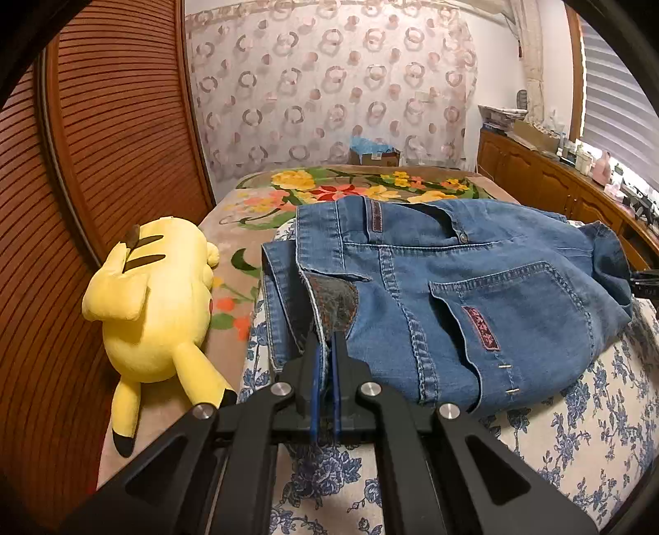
What's nearer the camera in this picture, the yellow plush toy at (157, 296) or the spot at (258, 377)? -> the spot at (258, 377)
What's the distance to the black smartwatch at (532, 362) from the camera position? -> I don't see any black smartwatch in this image.
What distance is there between the spot at (324, 175) and the spot at (216, 102)? -> 1196 millimeters
